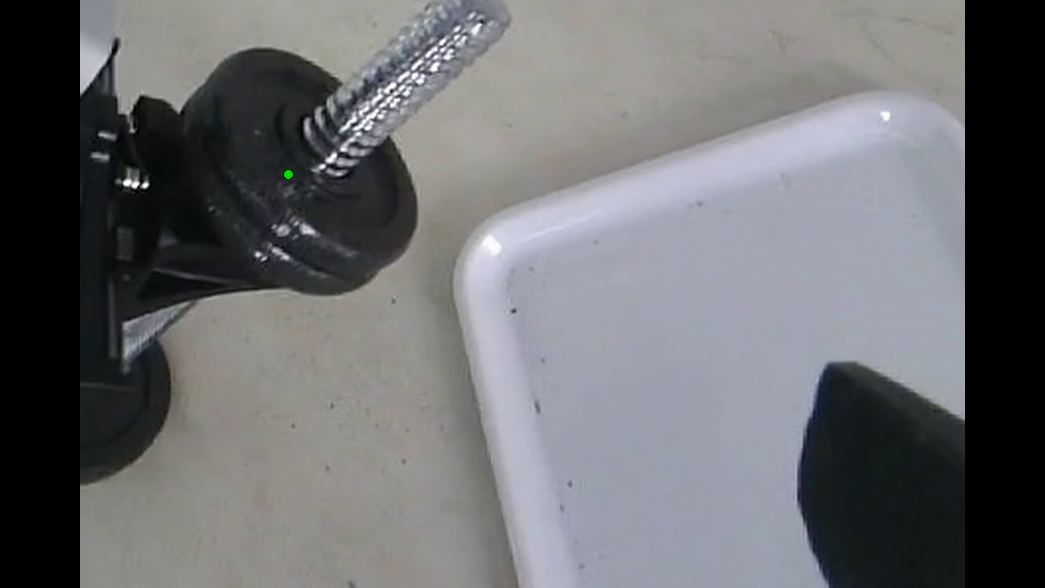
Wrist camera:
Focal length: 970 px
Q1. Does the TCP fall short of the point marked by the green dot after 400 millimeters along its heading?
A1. No.

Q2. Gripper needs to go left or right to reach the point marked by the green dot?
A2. Left.

